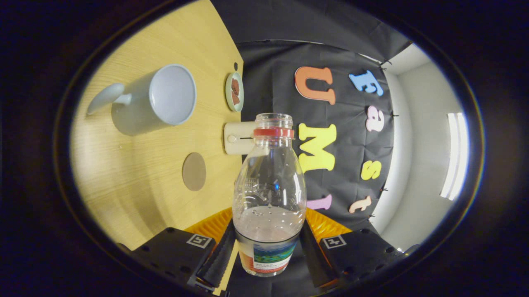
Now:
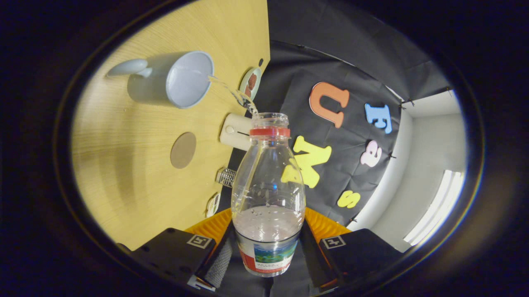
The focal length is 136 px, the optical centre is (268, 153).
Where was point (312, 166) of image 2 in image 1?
[324, 149]
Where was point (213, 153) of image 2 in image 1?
[224, 167]
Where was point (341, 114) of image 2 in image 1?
[331, 90]
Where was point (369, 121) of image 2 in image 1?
[359, 89]
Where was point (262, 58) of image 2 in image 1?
[235, 62]
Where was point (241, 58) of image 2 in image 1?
[214, 66]
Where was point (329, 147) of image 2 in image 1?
[332, 125]
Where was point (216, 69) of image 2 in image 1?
[195, 83]
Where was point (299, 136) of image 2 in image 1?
[300, 124]
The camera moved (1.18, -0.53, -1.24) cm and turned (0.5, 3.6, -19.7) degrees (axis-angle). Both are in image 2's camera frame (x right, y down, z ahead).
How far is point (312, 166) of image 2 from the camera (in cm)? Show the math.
Match in image 1: (324, 149)
Lens distortion: small
With the camera's turn undone = (324, 149) rotated by (-0.5, -3.6, 19.7) degrees = (312, 167)
Shift in y = 167 - 166 = 1 px, too small to triangulate
Depth ≈ 89.1 cm
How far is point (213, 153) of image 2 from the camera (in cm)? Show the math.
Match in image 1: (224, 167)
Lens distortion: small
With the camera's turn undone = (224, 167) rotated by (-0.5, -3.6, 19.7) degrees = (212, 151)
Shift in y = 151 - 153 = -2 px, too small to triangulate
Depth ≈ 50.4 cm
